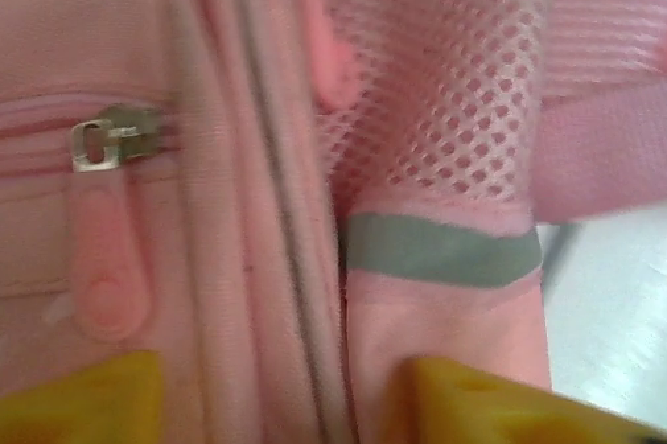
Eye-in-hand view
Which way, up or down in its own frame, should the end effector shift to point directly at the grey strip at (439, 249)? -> up
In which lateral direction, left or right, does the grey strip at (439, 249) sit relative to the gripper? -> right
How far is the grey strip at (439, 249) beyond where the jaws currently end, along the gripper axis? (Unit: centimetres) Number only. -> 0.6
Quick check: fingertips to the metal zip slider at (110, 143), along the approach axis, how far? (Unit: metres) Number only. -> 0.020
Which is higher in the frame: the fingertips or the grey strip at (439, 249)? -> the grey strip at (439, 249)
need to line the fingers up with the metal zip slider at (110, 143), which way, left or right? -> left
